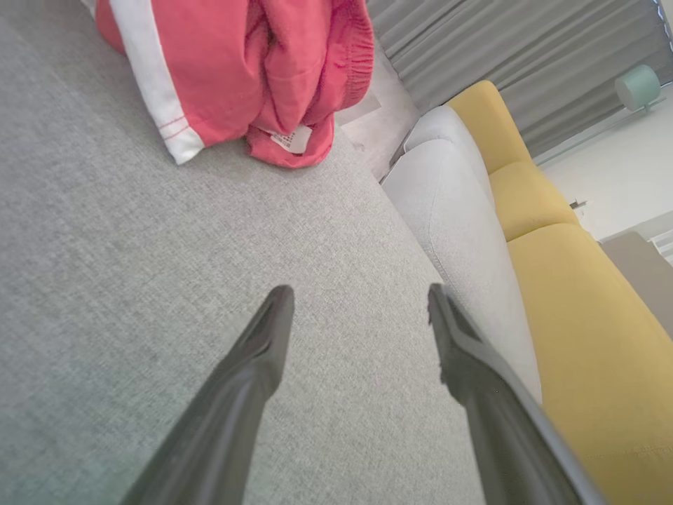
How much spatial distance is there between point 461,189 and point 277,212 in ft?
2.984

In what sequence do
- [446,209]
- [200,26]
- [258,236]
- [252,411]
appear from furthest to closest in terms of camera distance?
[446,209] → [258,236] → [200,26] → [252,411]

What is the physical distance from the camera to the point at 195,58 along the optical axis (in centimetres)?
15.5

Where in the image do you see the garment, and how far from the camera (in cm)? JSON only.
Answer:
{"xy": [240, 78], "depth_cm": 16.5}

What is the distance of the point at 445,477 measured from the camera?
219 mm

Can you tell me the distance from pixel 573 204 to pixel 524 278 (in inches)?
47.64

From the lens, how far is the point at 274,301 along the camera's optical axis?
0.322 feet

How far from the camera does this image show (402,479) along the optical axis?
188mm

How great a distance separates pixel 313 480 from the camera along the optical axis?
150 mm

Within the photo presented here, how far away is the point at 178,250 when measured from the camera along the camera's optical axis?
5.95 inches

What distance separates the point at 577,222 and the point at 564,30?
2.318 meters

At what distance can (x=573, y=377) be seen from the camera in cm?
81.8

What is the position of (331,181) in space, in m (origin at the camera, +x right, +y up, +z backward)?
(-0.003, 0.059, -0.288)

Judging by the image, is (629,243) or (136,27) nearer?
(136,27)

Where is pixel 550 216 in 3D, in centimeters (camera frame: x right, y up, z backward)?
(102.5, 17.4, -157.3)

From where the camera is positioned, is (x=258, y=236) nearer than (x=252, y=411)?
No

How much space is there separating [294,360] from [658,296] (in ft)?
5.400

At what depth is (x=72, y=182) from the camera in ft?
0.432
